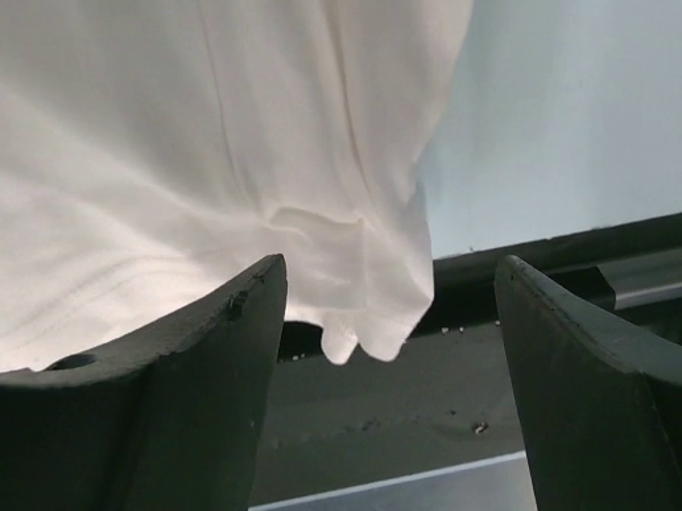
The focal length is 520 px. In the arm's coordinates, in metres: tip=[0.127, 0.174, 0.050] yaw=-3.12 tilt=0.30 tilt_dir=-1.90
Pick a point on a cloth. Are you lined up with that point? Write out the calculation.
Cloth: pixel (209, 73)
Going straight down, the gripper lands at: (383, 217)
Error right in the image ≈ -0.048 m
Error up in the image ≈ 0.048 m
Image right, in the arm's axes = (cos(yaw), sin(yaw)) = (cos(-3.12), sin(-3.12)) = (-1.000, -0.022)
Image up, in the arm's axes = (-sin(yaw), cos(yaw)) = (0.022, -1.000)
Move = error right * image right + error up * image up = -0.048 * (-1.000, -0.022) + 0.048 * (0.022, -1.000) = (0.049, -0.047) m
Target = tip + move = (0.127, 0.174) + (0.049, -0.047) = (0.176, 0.127) m
Length of the move = sqrt(0.049^2 + (-0.047)^2) = 0.068 m
Lined up (within 0.02 m)? 0.068 >= 0.02, so no
